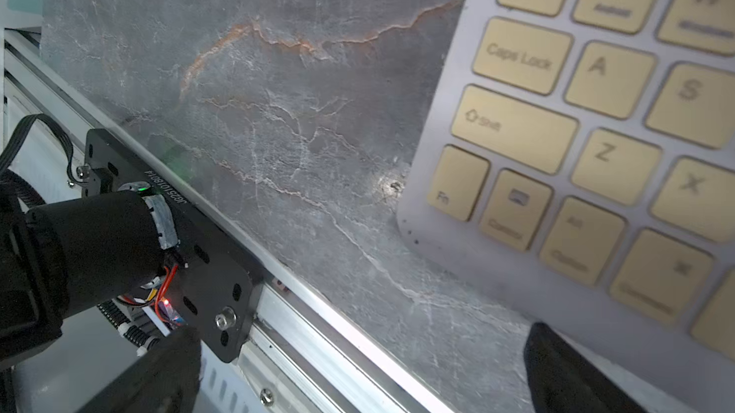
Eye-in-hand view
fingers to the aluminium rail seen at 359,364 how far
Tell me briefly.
Approximately 3.4 in.
